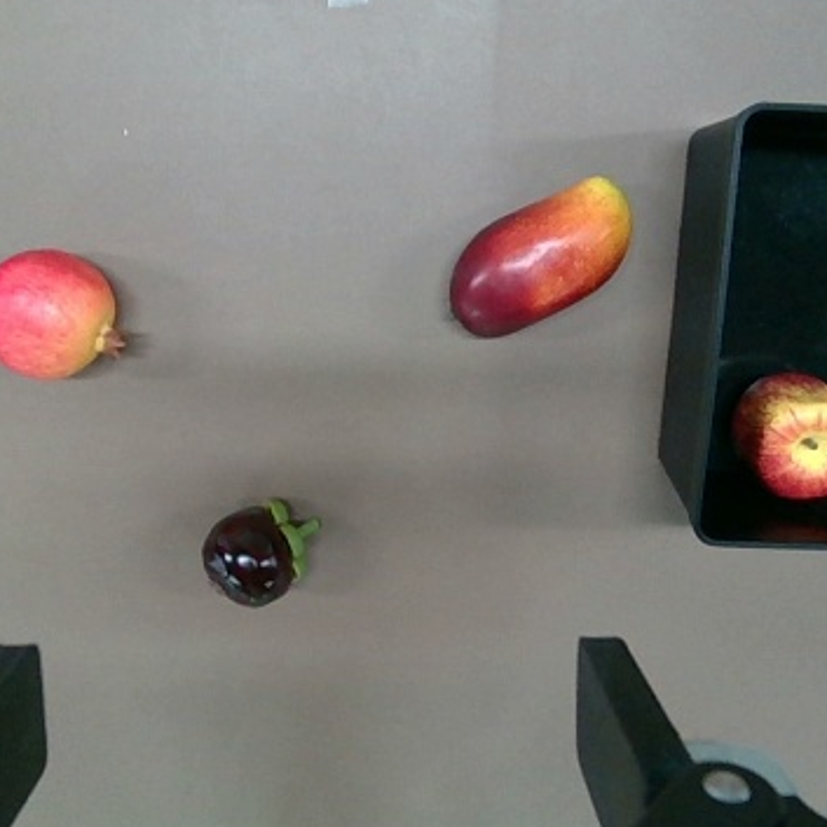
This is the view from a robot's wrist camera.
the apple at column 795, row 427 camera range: 0.527 meters
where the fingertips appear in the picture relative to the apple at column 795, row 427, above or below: below
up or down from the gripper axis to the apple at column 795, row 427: down
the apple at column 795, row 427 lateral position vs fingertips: right: 0.256 meters
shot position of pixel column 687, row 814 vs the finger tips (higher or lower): lower
